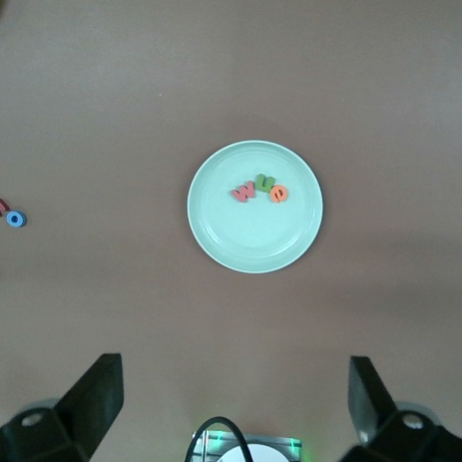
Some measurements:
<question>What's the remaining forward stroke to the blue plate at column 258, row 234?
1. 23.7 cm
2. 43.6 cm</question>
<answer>2</answer>
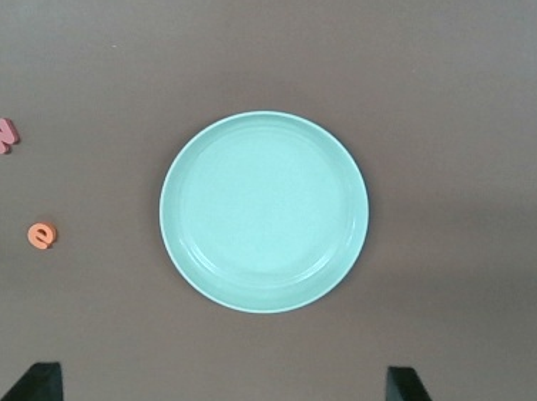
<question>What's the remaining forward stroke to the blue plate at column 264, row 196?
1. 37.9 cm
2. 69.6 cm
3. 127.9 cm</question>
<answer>1</answer>
